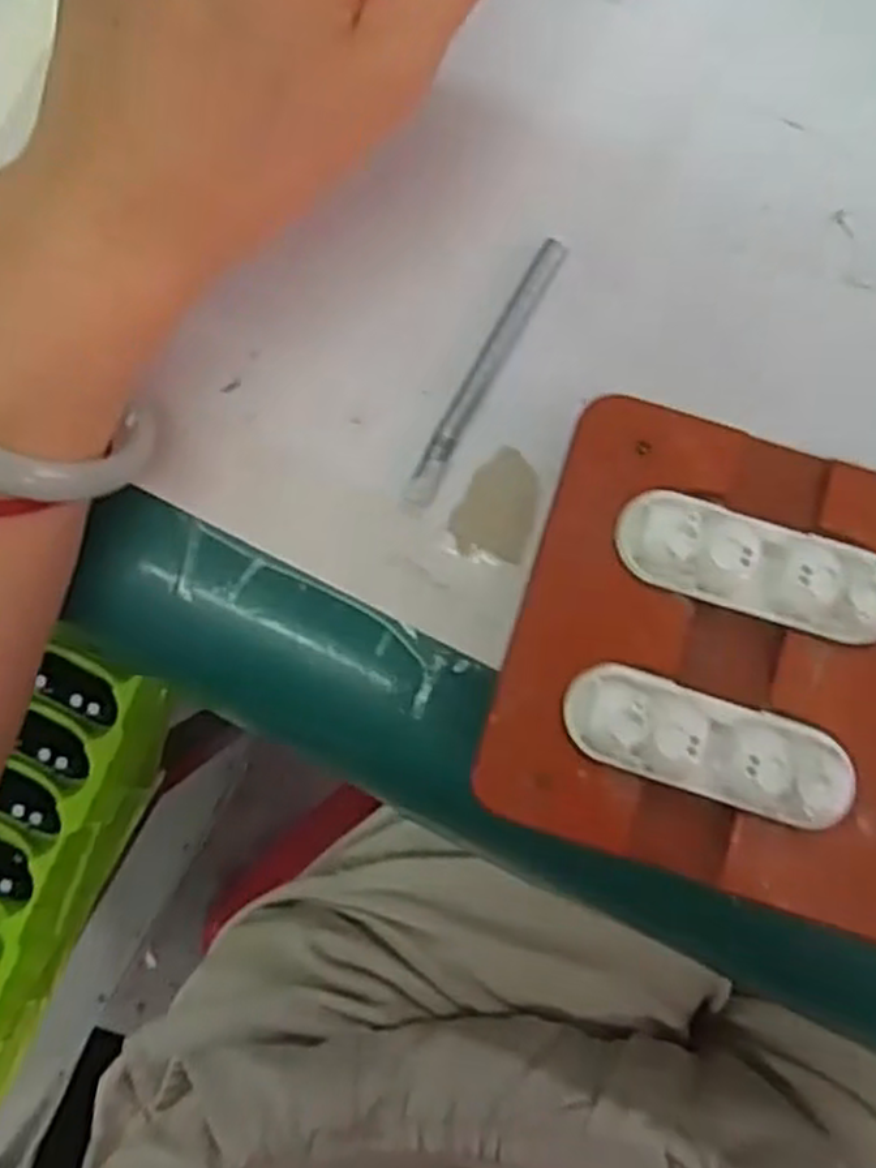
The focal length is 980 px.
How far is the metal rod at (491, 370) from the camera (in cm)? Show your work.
Opposite edges: (557, 239), (411, 505)
Real size ≈ 7.6 cm
Size in pixels = √((557 − 411)² + (505 − 239)²) = 303 px
Depth = focal length × real size ÷ size in pixels = 980 × 7.6 ÷ 303 = 24.6 cm
